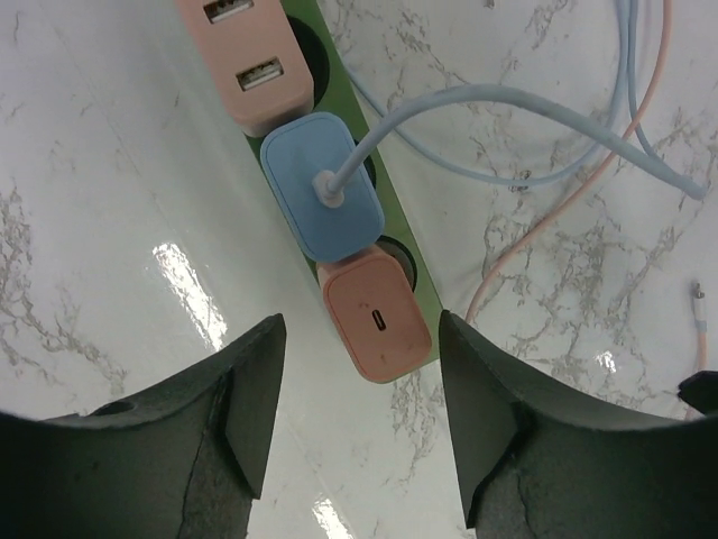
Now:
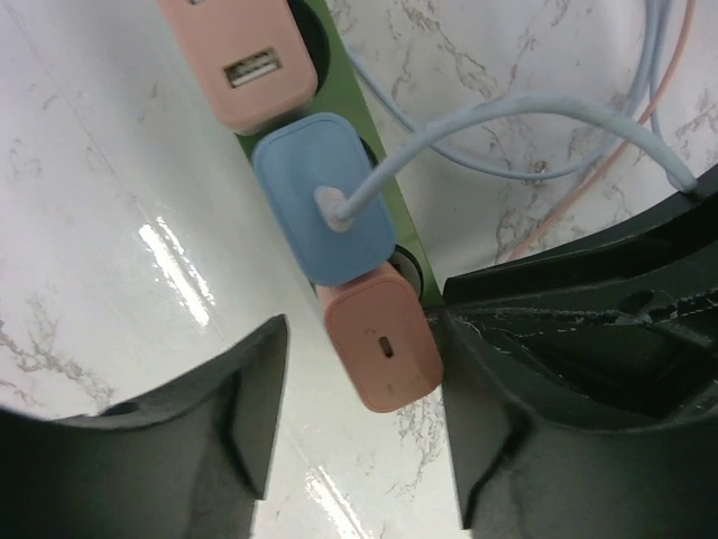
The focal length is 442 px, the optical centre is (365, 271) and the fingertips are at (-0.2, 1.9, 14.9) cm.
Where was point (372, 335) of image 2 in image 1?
[366, 308]
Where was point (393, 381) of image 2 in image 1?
[386, 352]
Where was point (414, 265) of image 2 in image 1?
[408, 257]
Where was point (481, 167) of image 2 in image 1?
[469, 173]
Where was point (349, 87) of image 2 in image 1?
[347, 97]
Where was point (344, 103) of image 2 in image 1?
[342, 112]
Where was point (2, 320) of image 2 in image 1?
[32, 303]
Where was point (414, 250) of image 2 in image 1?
[408, 244]
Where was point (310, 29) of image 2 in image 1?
[310, 46]
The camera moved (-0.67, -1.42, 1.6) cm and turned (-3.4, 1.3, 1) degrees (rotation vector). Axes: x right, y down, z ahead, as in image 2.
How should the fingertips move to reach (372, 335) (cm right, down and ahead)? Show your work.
In image 1: (366, 308)
Lens distortion: small
With the camera's turn undone = (366, 308) rotated by (3.4, -1.3, -1) degrees = (356, 282)
Shift in y = 282 - 335 = -53 px
Pixels from centre = 282 - 271 = 11 px
Depth = (focal length · move down - pixels from centre · move ahead) / shift = (442 · (-1.42) - 11 · 1.6) / (-53) = (-627.64 - 17.6) / (-53) = -645.24 / (-53) = 12.2 cm
Right of the camera = (x - centre x) · depth / focal length = (372 - 365) · 12.2 / 442 = 0.2 cm
Down from the camera = (y - centre y) · depth / focal length = (335 - 271) · 12.2 / 442 = 1.8 cm
Offset = (right, down, depth) - fingertips = (0.2, 1.8, 12.2) - (-0.2, 1.9, 14.9) = (0.4, -0.1, -2.7) cm
If I closed now, would that point be between the fingertips? no
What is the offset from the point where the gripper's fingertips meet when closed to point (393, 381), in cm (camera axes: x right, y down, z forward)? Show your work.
In image 1: (386, 352)
Lens distortion: small
With the camera's turn undone = (386, 352) rotated by (3.4, -1.3, -1) degrees = (377, 325)
Shift in y = 325 - 381 = -56 px
Pixels from centre = 325 - 271 = 54 px
Depth = (focal length · move down - pixels from centre · move ahead) / shift = (442 · (-1.42) - 54 · 1.6) / (-56) = (-627.64 - 86.4) / (-56) = -714.04 / (-56) = 12.8 cm
Right of the camera = (x - centre x) · depth / focal length = (393 - 365) · 12.8 / 442 = 0.8 cm
Down from the camera = (y - centre y) · depth / focal length = (381 - 271) · 12.8 / 442 = 3.2 cm
Offset = (right, down, depth) - fingertips = (0.8, 3.2, 12.8) - (-0.2, 1.9, 14.9) = (1.0, 1.3, -2.1) cm
If I closed now, would that point be between the fingertips? yes
